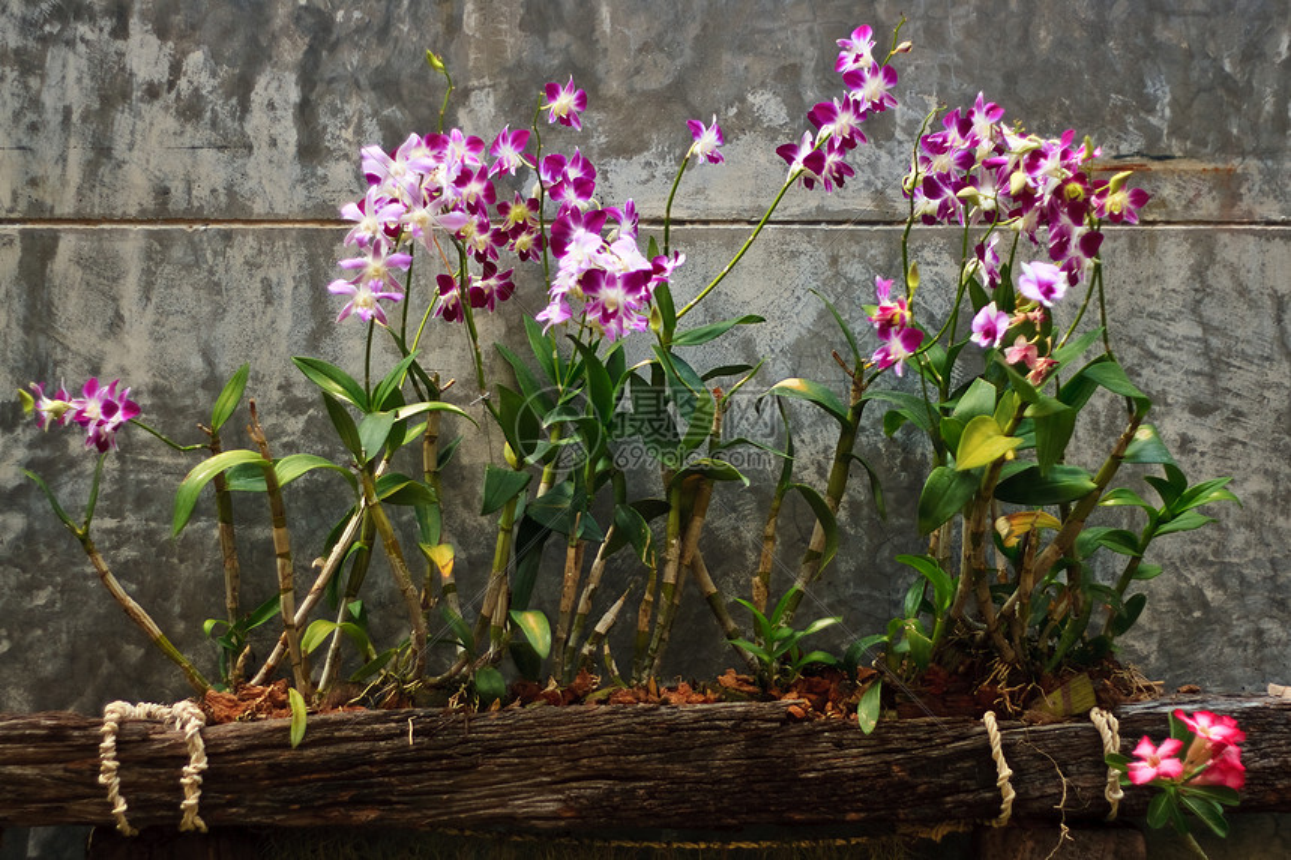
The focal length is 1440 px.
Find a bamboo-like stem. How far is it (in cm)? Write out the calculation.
Location: (281, 557)
Opposite edges: (254, 398), (305, 695)
Apparent size = √((305 - 254)² + (695 - 398)²) = 301 px
Actual size ≈ 32.9 cm
Depth = focal length · actual size / apparent size = 1440 · 32.9 / 301 = 157.4 cm
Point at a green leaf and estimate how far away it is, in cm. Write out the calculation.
Location: (1045, 485)
Opposite edges: (996, 490), (1093, 482)
Apparent size = √((1093 - 996)² + (490 - 482)²) = 97 px
Actual size ≈ 10.4 cm
Depth = focal length · actual size / apparent size = 1440 · 10.4 / 97 = 154.4 cm
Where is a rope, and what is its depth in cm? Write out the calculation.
Location: (189, 773)
Opposite edges: (144, 703), (182, 830)
Apparent size = √((182 - 144)² + (830 - 703)²) = 133 px
Actual size ≈ 13.9 cm
Depth = focal length · actual size / apparent size = 1440 · 13.9 / 133 = 150.5 cm
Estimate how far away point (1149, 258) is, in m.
1.83
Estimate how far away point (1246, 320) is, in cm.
183.2
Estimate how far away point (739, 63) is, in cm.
184.1
